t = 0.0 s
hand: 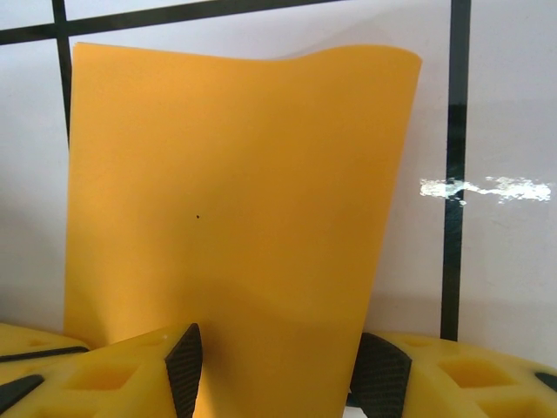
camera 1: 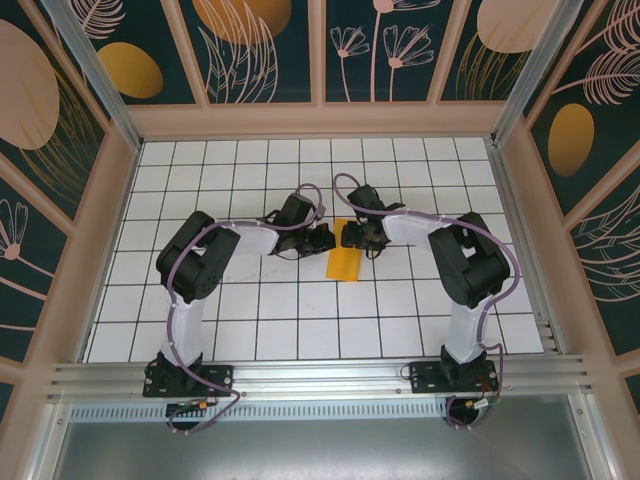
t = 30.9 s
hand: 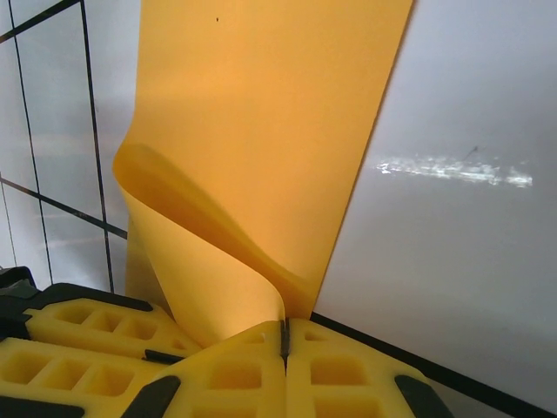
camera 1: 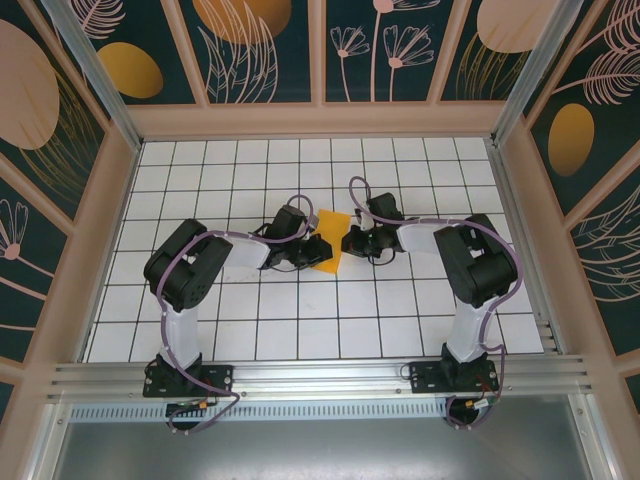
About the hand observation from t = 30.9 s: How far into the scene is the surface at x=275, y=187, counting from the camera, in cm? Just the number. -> 9.1
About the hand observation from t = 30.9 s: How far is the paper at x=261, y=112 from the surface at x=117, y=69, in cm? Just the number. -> 7.9
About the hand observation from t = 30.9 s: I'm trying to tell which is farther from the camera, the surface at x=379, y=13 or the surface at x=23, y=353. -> surface at x=23, y=353
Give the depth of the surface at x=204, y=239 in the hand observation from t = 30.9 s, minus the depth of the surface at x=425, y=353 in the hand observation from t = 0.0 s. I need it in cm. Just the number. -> 3.8
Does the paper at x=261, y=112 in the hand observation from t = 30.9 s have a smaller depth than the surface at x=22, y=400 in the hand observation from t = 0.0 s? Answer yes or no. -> No.
